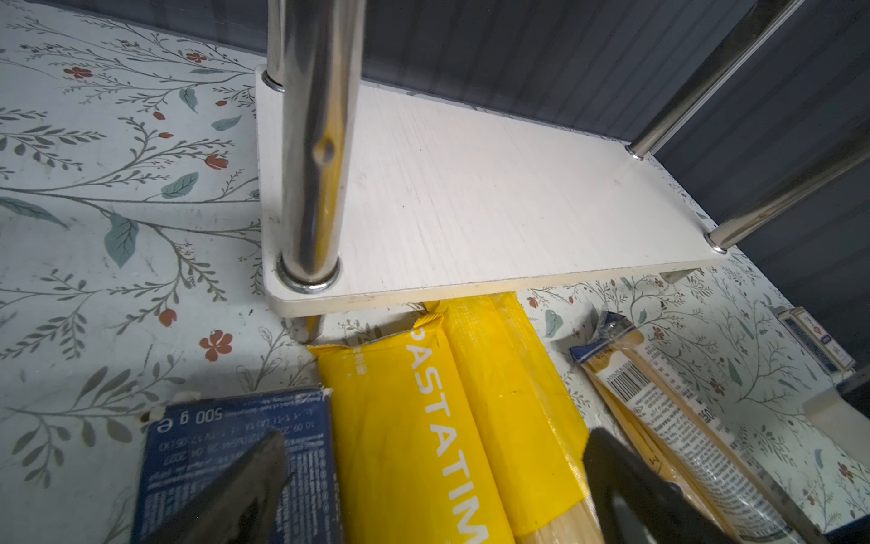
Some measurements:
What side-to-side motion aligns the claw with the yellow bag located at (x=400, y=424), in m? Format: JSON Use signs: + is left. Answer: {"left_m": 0.018}
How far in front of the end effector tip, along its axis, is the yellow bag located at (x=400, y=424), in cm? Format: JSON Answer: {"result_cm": 4.9}
